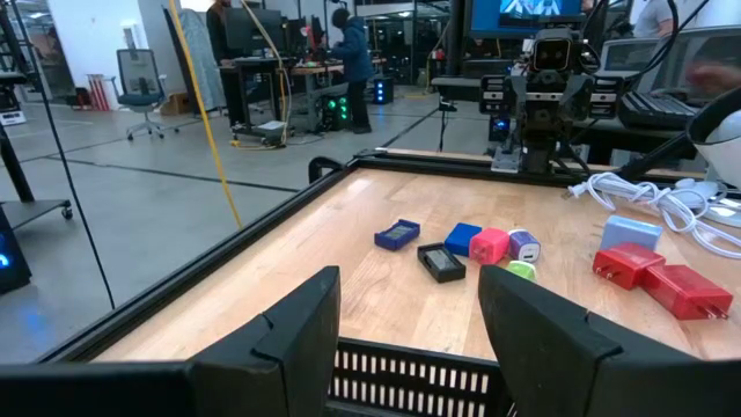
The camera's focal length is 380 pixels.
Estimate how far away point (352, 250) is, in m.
0.50
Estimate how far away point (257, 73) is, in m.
4.34
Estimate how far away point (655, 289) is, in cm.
38.6
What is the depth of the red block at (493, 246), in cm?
46.2
